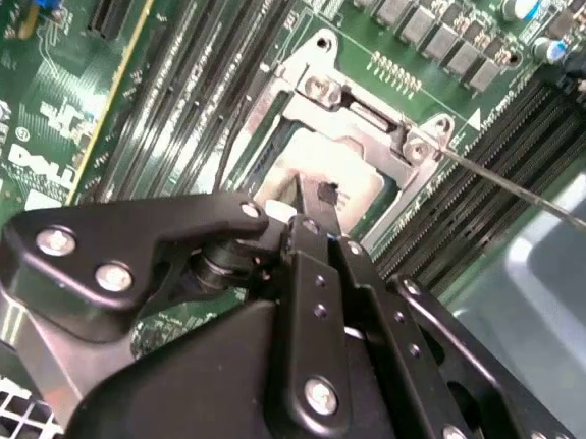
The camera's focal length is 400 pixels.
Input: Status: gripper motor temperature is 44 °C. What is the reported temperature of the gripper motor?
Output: The reported gripper motor temperature is 44 °C.
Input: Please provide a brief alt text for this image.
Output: A black robotic gripper reaches toward a metal-framed socket on a green circuit board.
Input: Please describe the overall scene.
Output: A black mechanical gripper with silver screws extends over a green circuit board, with its tip near a square, silvery component in a metal frame. Rows of long, dark slots lie on either side of the frame, and small electronic components are visible near the top. A smooth grey surface appears at the right edge.
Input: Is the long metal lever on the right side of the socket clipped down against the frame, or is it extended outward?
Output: Extended outward
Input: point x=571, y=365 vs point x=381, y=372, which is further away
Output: point x=571, y=365
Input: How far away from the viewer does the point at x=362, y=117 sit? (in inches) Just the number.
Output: 5.9
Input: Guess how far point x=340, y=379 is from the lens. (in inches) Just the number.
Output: 2.7
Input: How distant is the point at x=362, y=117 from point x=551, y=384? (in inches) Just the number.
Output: 4.6
